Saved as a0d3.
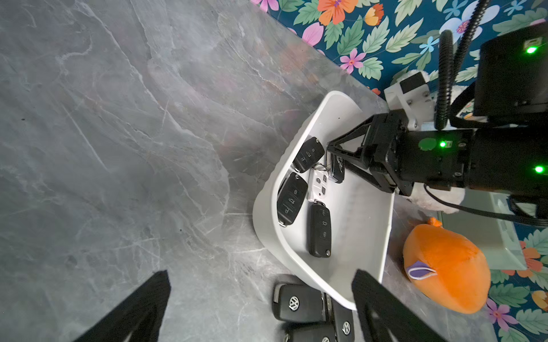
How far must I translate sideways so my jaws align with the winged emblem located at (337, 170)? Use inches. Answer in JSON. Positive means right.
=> {"right_in": 4.4}
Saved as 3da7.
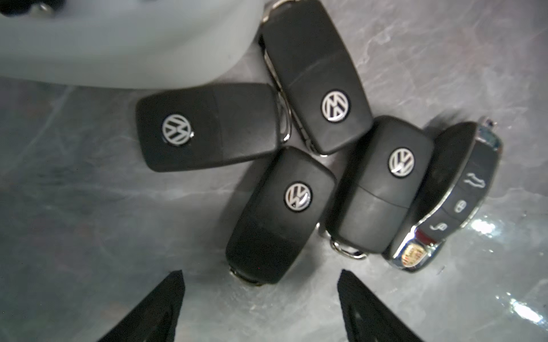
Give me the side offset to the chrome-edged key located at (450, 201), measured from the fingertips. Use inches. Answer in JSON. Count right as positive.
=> {"right_in": 3.5}
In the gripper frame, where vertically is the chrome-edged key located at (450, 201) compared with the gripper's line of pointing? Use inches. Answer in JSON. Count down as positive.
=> {"down_in": -1.4}
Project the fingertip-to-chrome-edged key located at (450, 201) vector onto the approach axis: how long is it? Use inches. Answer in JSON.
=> {"value_in": 0.5}
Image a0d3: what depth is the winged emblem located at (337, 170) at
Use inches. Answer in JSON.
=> {"value_in": 11.6}
